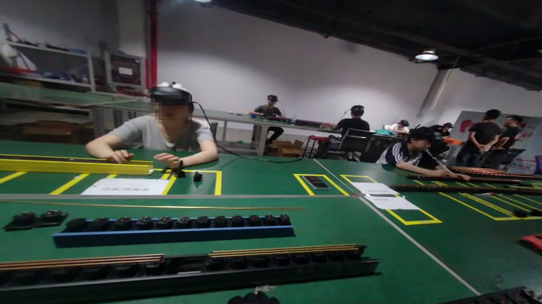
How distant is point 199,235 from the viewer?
0.582 metres

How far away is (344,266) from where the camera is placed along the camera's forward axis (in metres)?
0.471

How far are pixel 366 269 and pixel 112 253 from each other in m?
0.576

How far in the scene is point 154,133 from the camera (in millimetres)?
1396

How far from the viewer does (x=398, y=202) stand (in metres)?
0.918

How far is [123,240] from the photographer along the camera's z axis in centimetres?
55.0

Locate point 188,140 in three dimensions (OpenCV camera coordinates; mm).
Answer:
(-491, -90, 1444)

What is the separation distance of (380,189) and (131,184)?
1089 millimetres

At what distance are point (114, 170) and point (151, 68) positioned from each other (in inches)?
248.42

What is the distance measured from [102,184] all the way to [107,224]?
39.2cm

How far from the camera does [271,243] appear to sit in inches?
23.19

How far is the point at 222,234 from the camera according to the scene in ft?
1.946

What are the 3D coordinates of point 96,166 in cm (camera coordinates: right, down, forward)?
(-64.4, 7.5, 93.1)

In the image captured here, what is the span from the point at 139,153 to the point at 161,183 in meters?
0.662

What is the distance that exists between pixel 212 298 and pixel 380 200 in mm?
779

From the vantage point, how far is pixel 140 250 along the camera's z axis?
542 millimetres

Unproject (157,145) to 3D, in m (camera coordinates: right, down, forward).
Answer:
(-0.660, -0.051, 1.441)

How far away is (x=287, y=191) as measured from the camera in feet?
3.093
